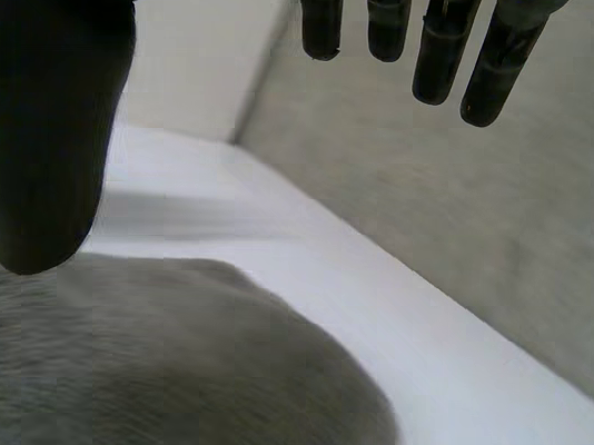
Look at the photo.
Is it point (423, 367) or point (310, 204) that's closer to the camera?
1: point (310, 204)
2: point (423, 367)
2
What's the length of the vector from point (325, 272) to point (578, 169)?
1: 7.3in
2: 13.6in
2
What's the distance from my viewpoint to point (451, 381)?
1: 16.7in
2: 25.3in
1
Give me the range from the camera to point (325, 272).
1: 90.1in
2: 33.8in
3: 20.7in
4: 55.2in
3
